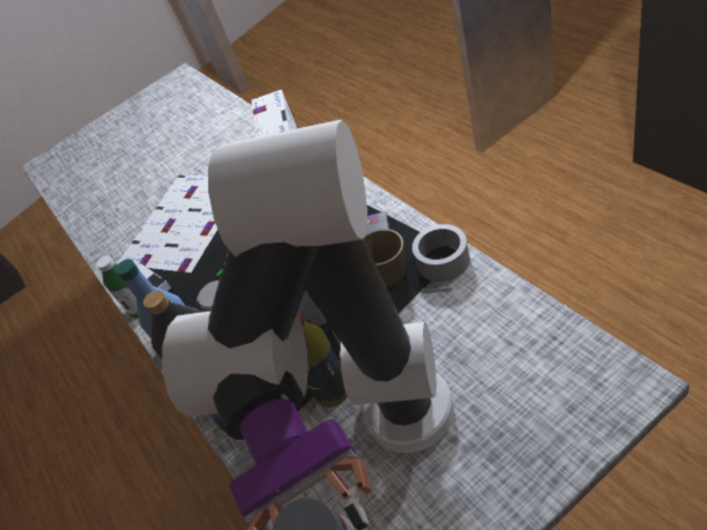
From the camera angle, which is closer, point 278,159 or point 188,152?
point 278,159

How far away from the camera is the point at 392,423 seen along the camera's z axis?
0.980 m

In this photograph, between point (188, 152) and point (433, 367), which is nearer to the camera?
point (433, 367)

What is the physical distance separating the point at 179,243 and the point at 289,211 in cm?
97.1

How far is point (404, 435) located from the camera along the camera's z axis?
960 mm

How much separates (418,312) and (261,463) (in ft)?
1.996

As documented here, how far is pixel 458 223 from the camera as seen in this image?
2420 millimetres

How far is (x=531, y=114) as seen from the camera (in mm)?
2717

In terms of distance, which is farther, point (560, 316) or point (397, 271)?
point (397, 271)

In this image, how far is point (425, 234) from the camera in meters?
1.203

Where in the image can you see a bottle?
(322, 367)

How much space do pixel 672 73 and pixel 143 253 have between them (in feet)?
5.382

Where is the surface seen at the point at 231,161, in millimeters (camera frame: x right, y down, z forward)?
(-104, -88, 555)

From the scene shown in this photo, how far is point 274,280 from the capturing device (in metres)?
0.583

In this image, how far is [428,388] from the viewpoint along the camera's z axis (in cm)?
87.0

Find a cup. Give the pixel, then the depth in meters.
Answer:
[386, 249], 1.224 meters

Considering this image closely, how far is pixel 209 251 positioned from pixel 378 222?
1.259 feet

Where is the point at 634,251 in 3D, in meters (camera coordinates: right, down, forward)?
(0.903, -0.044, 2.131)

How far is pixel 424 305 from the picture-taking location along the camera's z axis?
3.792 ft
